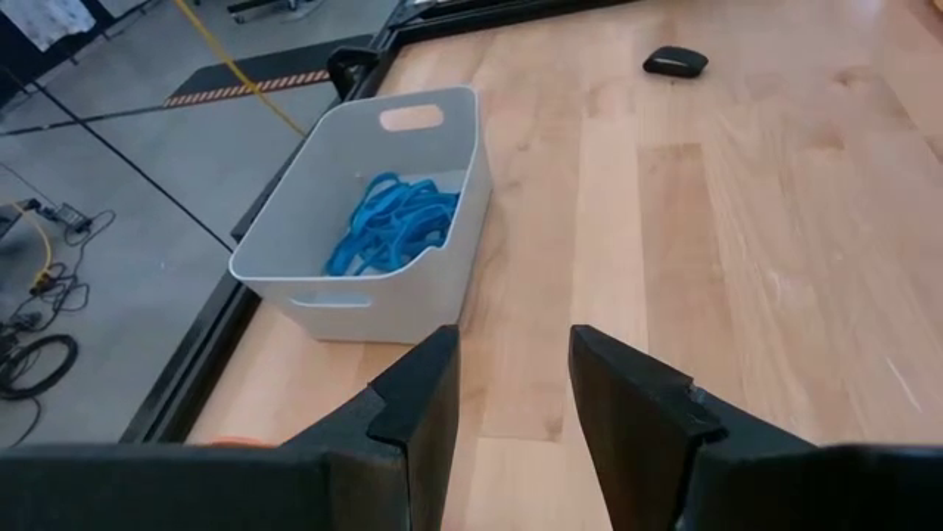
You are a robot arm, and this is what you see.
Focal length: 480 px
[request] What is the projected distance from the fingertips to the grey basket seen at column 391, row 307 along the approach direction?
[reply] approx. 16.6 cm
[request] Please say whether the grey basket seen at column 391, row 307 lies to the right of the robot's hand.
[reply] no
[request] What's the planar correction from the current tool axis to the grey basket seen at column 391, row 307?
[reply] 6.1 cm left, 6.4 cm down
